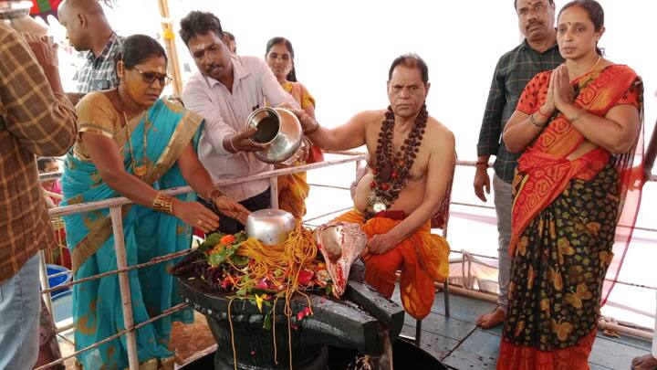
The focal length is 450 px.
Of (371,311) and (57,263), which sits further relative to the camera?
(57,263)

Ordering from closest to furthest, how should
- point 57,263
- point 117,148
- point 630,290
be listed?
point 117,148, point 630,290, point 57,263

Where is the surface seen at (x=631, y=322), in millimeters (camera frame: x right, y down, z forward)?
(2113, 960, 3156)

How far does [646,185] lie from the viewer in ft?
9.04

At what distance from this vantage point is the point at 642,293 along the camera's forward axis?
398 cm

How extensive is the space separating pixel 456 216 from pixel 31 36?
5.67m

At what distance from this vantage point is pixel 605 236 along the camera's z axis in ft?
7.72

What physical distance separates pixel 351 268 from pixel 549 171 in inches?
48.9

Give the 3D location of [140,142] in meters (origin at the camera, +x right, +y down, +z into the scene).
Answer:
(-0.95, -0.21, 2.28)

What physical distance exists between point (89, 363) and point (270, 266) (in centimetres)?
139

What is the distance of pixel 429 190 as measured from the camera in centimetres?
257

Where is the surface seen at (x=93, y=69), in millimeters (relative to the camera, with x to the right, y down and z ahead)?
(-1582, -774, 3051)

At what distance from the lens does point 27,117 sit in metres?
1.29

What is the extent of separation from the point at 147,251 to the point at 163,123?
701 millimetres

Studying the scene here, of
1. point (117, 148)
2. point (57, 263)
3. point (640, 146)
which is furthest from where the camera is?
point (57, 263)

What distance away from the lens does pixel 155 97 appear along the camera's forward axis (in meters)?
2.14

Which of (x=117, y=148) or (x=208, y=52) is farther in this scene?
(x=208, y=52)

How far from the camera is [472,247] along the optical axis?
5.48 metres

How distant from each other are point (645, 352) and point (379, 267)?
1.91 m

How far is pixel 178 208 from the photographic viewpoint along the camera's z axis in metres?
2.04

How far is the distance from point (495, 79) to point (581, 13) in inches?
35.5

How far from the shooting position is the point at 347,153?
478cm
